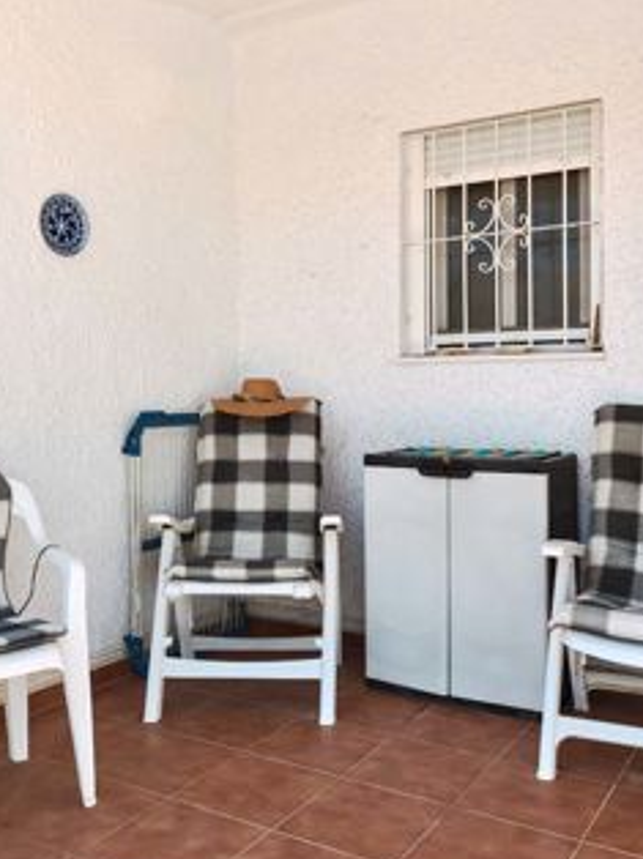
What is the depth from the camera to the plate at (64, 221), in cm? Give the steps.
Edge pixels: (64, 192), (64, 257)
Actual size across the line of sight ≈ 23.2 cm
Apparent size = 257 - 192 = 65 px
Focal length ≈ 800 px
Distance = focal length · actual size / apparent size = 800 · 23.2 / 65 = 285.5 cm
